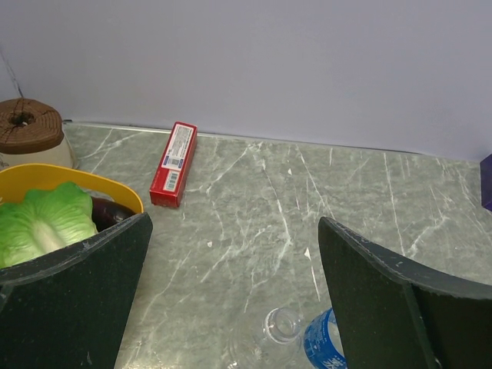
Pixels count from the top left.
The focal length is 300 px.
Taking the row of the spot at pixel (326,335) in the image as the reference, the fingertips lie above it.
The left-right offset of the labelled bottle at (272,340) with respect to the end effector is 3.0 cm right.
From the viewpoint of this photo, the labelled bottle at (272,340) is 25.9 cm away.
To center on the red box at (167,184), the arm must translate left.
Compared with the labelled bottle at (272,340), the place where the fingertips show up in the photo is higher.
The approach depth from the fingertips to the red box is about 25.6 cm.
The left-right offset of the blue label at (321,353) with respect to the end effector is 9.0 cm right.
